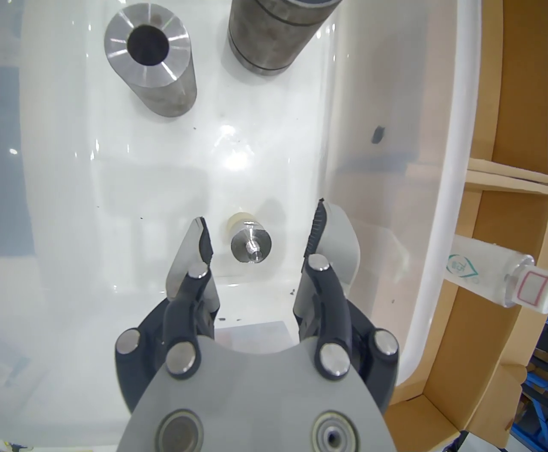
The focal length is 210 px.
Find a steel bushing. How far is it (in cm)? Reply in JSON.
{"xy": [150, 64], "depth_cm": 9.7}
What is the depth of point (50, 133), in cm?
12.2
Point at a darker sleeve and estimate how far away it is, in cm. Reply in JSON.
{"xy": [278, 30], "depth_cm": 9.7}
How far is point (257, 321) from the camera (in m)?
0.19
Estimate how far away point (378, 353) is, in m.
0.06
